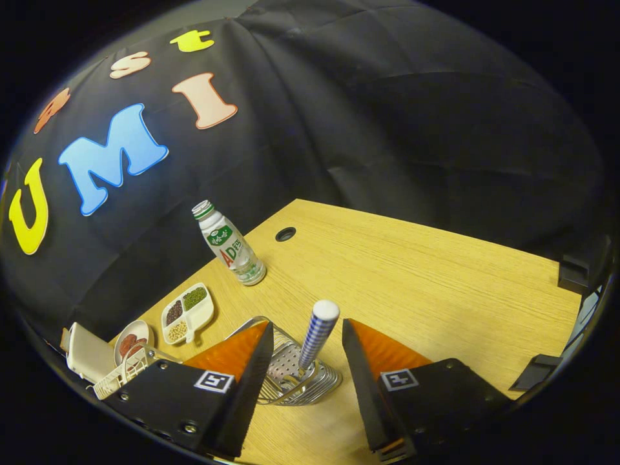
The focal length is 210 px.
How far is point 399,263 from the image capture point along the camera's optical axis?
31.7cm

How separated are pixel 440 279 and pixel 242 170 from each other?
0.69 meters

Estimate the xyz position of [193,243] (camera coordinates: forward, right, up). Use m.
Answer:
(0.632, -0.390, -0.037)

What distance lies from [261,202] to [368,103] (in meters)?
0.56

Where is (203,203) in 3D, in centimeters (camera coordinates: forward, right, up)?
(32.6, -18.2, 5.8)

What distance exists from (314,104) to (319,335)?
82.8 centimetres

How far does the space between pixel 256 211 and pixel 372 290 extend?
577 mm

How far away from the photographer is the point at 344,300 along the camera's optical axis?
0.30 meters

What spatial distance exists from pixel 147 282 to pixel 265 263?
0.46m

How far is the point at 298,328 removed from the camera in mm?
282

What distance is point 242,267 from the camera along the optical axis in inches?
14.57

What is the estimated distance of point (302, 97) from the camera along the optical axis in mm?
653

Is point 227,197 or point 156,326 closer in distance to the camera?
point 156,326

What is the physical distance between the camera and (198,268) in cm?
65.2

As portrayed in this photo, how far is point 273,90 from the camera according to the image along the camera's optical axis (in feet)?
2.15

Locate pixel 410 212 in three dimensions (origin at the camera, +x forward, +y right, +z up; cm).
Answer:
(75.3, 38.8, 9.1)

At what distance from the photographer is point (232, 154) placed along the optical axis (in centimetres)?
65.6

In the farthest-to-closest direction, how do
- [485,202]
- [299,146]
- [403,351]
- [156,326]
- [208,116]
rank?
[299,146], [208,116], [485,202], [156,326], [403,351]

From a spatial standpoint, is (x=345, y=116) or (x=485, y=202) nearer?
(x=485, y=202)

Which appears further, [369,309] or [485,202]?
[485,202]

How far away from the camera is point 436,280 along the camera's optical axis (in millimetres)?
258

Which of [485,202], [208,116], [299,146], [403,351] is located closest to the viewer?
[403,351]

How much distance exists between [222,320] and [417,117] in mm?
783
